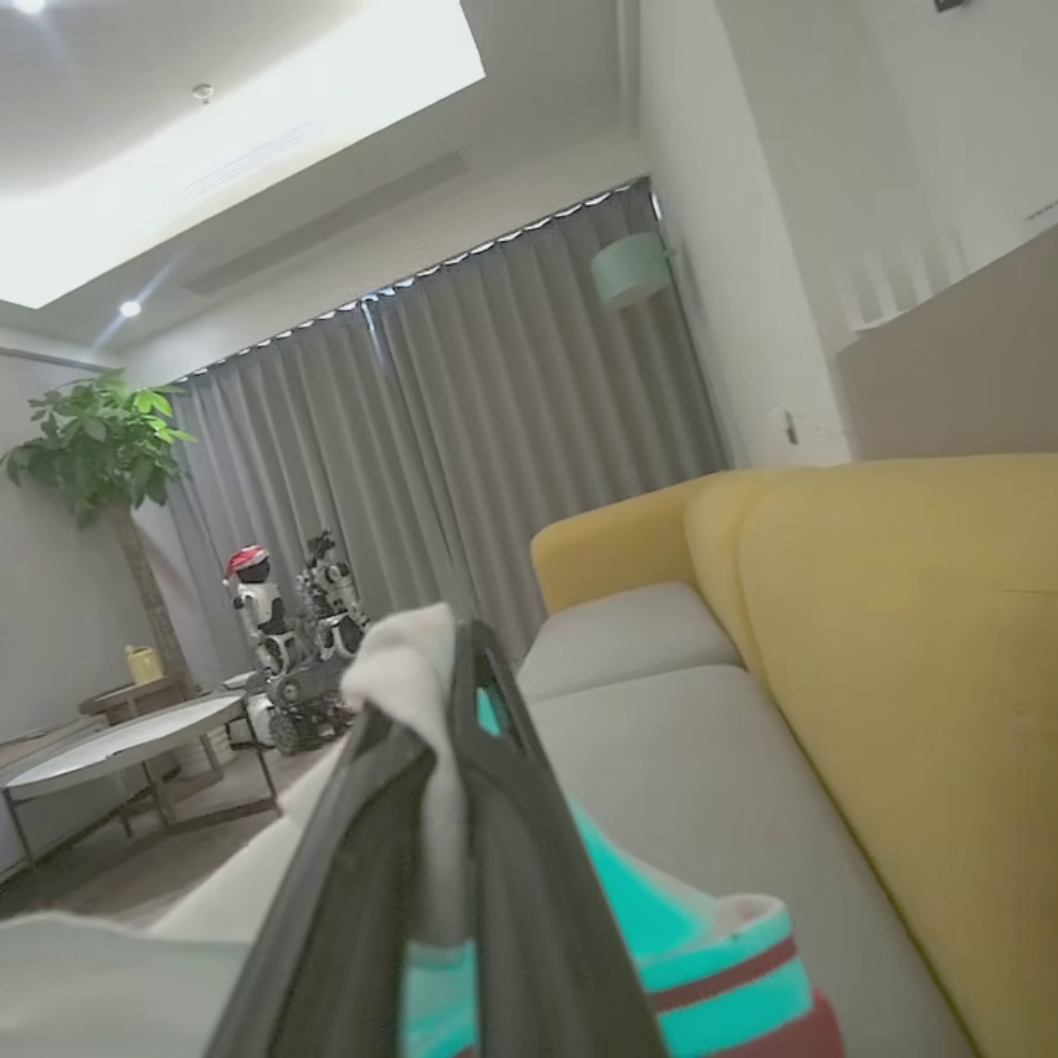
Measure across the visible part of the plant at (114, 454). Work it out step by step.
True size ≈ 72.1 cm
Opposite edges: (33, 415), (170, 481)
Size in pixels = sqrt((170 - 33)^2 + (481 - 415)^2) = 152 px
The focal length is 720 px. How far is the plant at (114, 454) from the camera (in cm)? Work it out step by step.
Depth = focal length * true size / size in pixels = 720 * 72.1 / 152 = 341.5 cm
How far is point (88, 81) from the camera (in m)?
2.475
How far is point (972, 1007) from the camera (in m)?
0.523
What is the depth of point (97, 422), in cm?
339.0
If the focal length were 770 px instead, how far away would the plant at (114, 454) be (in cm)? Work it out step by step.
Depth = focal length * true size / size in pixels = 770 * 72.1 / 152 = 365.2 cm
